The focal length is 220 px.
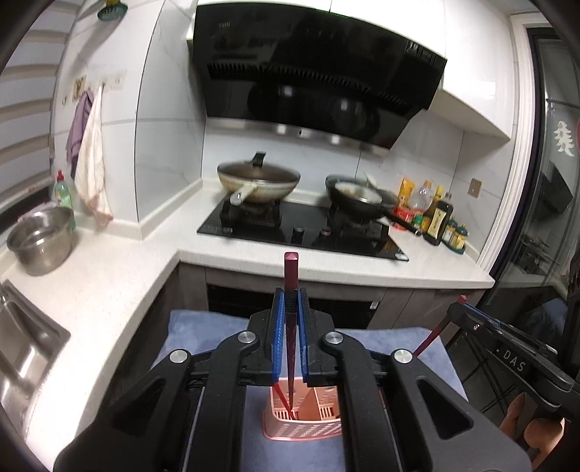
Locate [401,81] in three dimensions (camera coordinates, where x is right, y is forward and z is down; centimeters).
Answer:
(39.5, 58.1, -54.8)

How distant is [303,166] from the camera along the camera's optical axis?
107.8cm

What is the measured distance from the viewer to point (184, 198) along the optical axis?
878 millimetres

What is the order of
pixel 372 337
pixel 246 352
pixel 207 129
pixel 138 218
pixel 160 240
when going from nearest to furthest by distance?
pixel 246 352 → pixel 372 337 → pixel 138 218 → pixel 160 240 → pixel 207 129

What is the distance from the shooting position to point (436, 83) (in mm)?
543

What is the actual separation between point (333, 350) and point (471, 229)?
4.282 ft

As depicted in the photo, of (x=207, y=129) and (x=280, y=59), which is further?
(x=207, y=129)

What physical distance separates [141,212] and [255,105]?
0.635 meters

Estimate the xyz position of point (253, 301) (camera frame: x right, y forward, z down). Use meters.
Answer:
(-0.121, 0.702, 0.215)

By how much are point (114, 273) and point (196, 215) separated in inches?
16.41

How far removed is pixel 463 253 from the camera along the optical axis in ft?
3.097

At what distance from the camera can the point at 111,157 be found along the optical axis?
18.16 inches

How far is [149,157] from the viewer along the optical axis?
1.811ft

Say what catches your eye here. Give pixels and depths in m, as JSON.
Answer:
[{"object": "pink slotted plastic basket", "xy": [303, 427], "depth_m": 0.206}, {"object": "dark red chopstick", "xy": [291, 327], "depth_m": 0.124}]

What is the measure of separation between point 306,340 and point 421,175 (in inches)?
52.14

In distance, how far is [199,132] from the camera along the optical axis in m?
0.916

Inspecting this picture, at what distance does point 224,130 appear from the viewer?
98.2 cm

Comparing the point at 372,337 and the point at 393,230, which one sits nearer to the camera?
the point at 372,337
